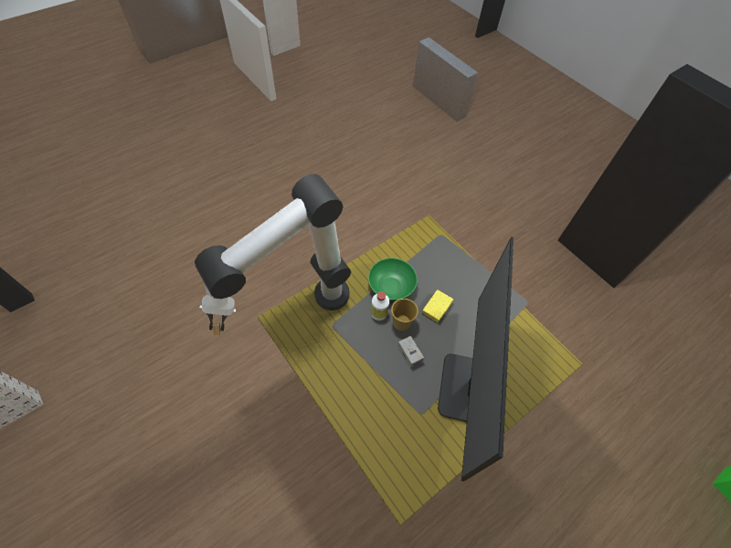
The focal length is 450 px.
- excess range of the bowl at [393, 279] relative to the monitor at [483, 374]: 1.5 feet
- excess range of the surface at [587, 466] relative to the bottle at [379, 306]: 1.9 feet
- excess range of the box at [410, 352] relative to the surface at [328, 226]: 0.9 feet
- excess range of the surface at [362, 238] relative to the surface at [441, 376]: 4.1 feet
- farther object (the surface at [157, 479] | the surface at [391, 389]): the surface at [157, 479]
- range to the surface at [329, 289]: 5.1 feet
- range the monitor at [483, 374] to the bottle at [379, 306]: 1.4 feet
